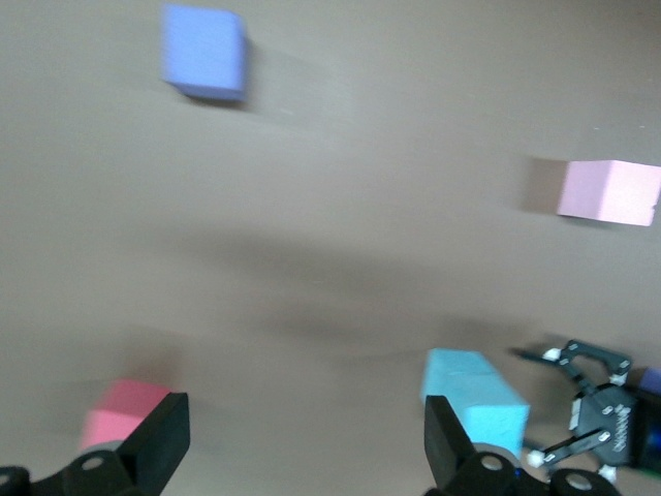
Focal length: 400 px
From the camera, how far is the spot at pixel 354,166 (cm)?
Approx. 42.1 cm.
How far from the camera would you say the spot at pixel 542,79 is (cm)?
Approx. 42.4 cm.
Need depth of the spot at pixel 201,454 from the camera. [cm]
Approx. 47.1 cm.
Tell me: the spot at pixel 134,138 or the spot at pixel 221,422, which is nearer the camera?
The spot at pixel 134,138.
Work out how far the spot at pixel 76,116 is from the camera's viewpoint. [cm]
Approx. 38.2 cm.
